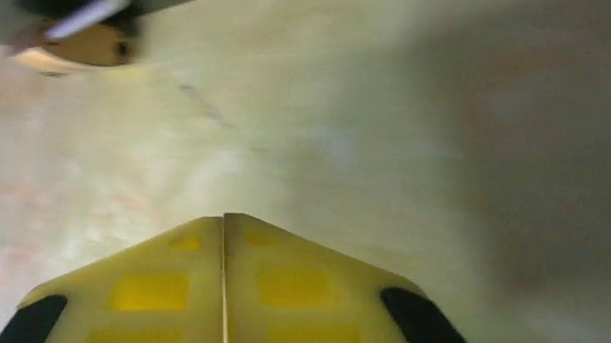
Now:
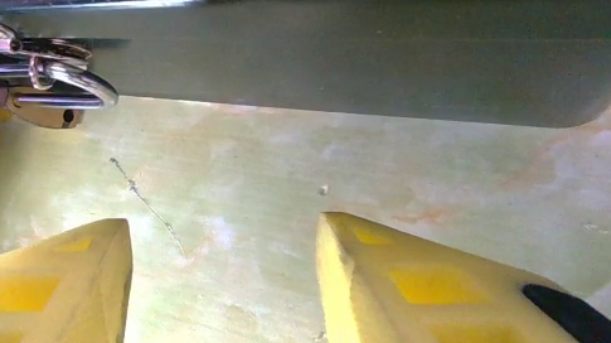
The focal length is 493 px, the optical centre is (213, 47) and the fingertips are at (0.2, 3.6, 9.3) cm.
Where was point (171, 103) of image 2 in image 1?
out of view
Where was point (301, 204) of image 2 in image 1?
[437, 75]
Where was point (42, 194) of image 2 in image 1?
[120, 149]
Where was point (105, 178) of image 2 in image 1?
[179, 111]
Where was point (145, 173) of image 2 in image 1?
[222, 92]
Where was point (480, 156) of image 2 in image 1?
out of view
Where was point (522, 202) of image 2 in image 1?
out of view
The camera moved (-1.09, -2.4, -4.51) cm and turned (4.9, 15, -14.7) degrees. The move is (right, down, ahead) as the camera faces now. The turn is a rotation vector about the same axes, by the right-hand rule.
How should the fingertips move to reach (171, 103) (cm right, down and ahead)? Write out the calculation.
In image 1: out of view, so can't triangulate
Estimated depth ~ 16.6 cm
Right of the camera = (x - centre x) * depth / focal length = (171 - 213) * 16.6 / 493 = -1.4 cm
Down from the camera = (y - centre y) * depth / focal length = (103 - 47) * 16.6 / 493 = 1.9 cm
From the fingertips = (right, down, depth) - fingertips = (-1.4, 1.9, 16.6) - (0.2, 3.6, 9.3) = (-1.6, -1.7, 7.3) cm
If I closed now, would that point be between the fingertips? no
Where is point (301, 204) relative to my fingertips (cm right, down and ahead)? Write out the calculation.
In image 1: (437, 75)
Lens distortion: small
Without the rotation = (437, 75) rotated by (-4.9, -15, 14.7) degrees = (280, 150)
Disparity in y = 150 - 204 = -54 px
Pixels from centre = 150 - 47 = 103 px
Depth = (focal length * move down - pixels from centre * move ahead) / disparity = (493 * (-2.4) - 103 * (-4.51)) / (-54) = (-1183.2 - (-464.53)) / (-54) = -718.67 / (-54) = 13.3 cm
Right of the camera = (x - centre x) * depth / focal length = (301 - 213) * 13.3 / 493 = 2.4 cm
Down from the camera = (y - centre y) * depth / focal length = (204 - 47) * 13.3 / 493 = 4.2 cm
From the fingertips = (right, down, depth) - fingertips = (2.4, 4.2, 13.3) - (0.2, 3.6, 9.3) = (2.2, 0.6, 4.0) cm
If I closed now, would that point be between the fingertips? no
